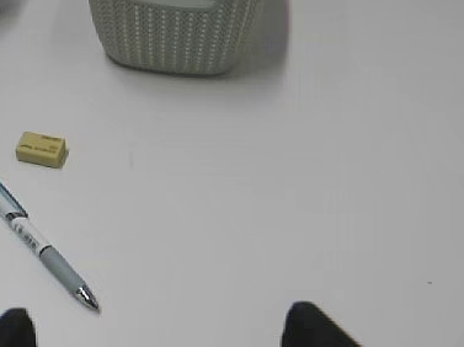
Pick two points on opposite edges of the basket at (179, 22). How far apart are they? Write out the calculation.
Physical size ≈ 13.1 cm
Edge pixels: (91, 15), (257, 15)
Size in the image = 257 - 91 = 166 px
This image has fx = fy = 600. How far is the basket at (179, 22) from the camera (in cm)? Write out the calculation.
Depth = focal length · physical size / size in the image = 600 · 13.1 / 166 = 47.3 cm
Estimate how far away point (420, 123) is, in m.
0.488
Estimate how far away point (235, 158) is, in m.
0.457
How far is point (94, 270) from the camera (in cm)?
39.1
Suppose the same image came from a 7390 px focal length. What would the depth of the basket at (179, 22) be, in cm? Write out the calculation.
Depth = focal length · physical size / size in the image = 7390 · 13.1 / 166 = 583.2 cm
